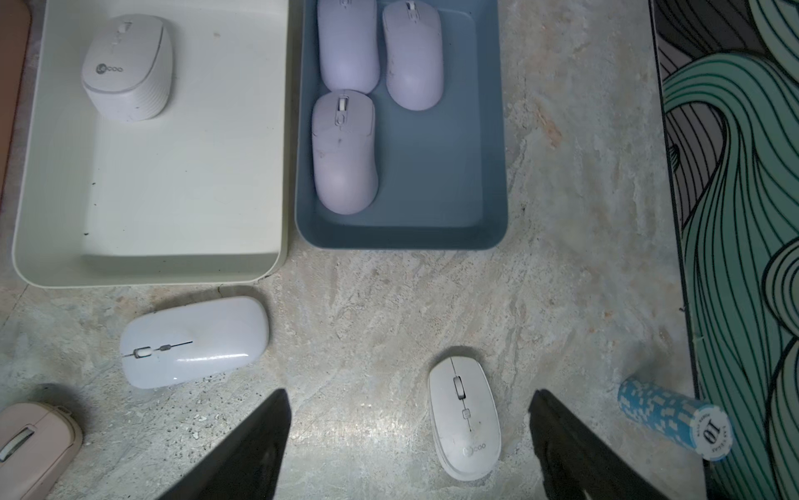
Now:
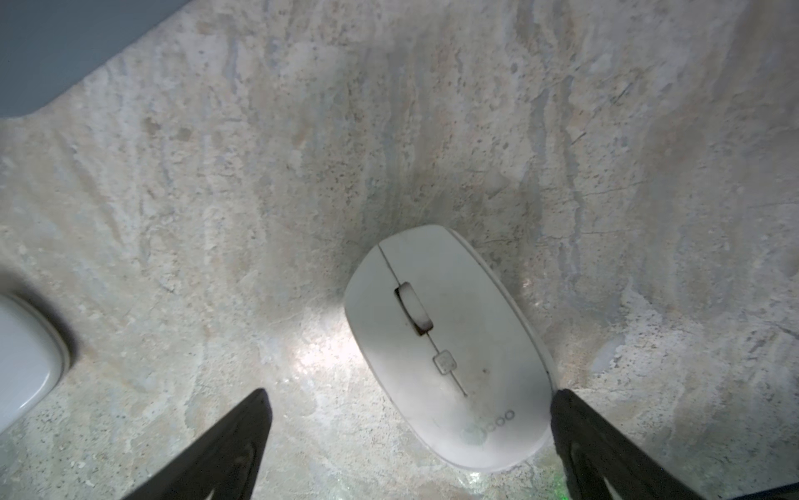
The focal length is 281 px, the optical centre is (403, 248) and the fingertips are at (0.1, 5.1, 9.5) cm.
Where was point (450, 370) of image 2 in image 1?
[467, 417]
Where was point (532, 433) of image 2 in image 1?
[490, 458]
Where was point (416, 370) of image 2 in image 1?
[453, 412]
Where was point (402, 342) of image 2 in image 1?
[451, 399]
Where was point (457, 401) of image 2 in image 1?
[466, 431]
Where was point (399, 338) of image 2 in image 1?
[450, 397]
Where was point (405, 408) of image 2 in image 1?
[441, 430]
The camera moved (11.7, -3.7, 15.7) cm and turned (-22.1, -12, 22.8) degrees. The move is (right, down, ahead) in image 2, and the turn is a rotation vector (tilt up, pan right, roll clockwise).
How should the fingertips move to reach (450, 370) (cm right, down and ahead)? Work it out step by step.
Match in image 1: (467, 417)
Lens distortion: small, but non-square pixels can throw off triangulation
Estimated depth: about 9.2 cm
Right of the camera: about 1.6 cm
Down from the camera: about 3.7 cm
From the fingertips = (right, down, depth) - fingertips = (1.6, 3.7, 9.2) - (0.1, 5.1, 9.5) = (1.5, -1.4, -0.3) cm
Between the fingers? maybe
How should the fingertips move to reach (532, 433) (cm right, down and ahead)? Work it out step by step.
Match in image 1: (490, 458)
Lens distortion: small, but non-square pixels can throw off triangulation
Estimated depth: about 8.8 cm
Right of the camera: about 4.0 cm
Down from the camera: about 5.4 cm
From the fingertips = (right, down, depth) - fingertips = (4.0, 5.4, 8.8) - (0.1, 5.1, 9.5) = (3.9, 0.3, -0.7) cm
Between the fingers? maybe
